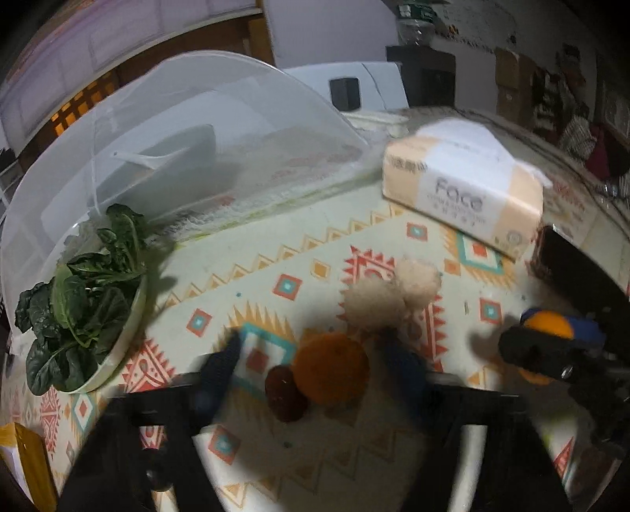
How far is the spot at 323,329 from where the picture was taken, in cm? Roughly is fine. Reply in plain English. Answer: The range from the camera to the spot at 323,329 is 15 centimetres.
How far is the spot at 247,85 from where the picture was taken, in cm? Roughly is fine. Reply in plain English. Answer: The range from the camera to the spot at 247,85 is 19 centimetres.
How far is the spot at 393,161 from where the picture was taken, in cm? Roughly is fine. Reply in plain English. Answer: The range from the camera to the spot at 393,161 is 18 centimetres.
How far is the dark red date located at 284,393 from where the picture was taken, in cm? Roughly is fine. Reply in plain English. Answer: The range from the camera to the dark red date located at 284,393 is 11 centimetres.
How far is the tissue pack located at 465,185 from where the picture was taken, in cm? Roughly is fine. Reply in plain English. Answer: The range from the camera to the tissue pack located at 465,185 is 14 centimetres.
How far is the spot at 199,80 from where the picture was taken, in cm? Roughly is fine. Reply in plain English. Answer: The range from the camera to the spot at 199,80 is 19 centimetres.
